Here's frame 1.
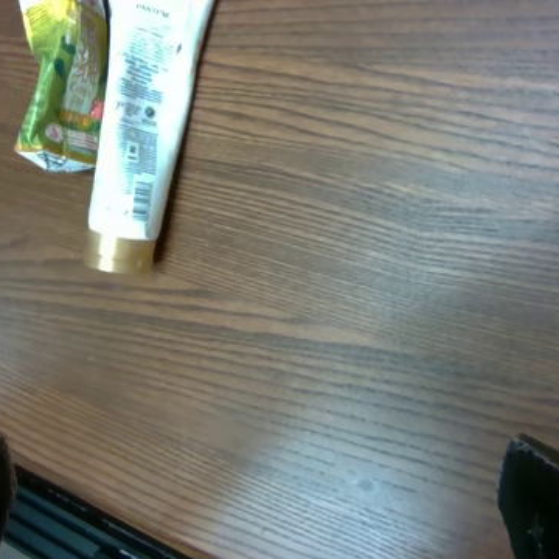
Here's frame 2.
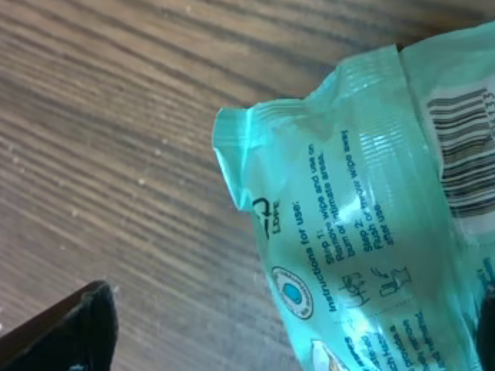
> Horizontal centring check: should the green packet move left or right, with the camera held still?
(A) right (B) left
(B) left
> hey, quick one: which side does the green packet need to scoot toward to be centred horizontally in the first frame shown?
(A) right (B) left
(A) right
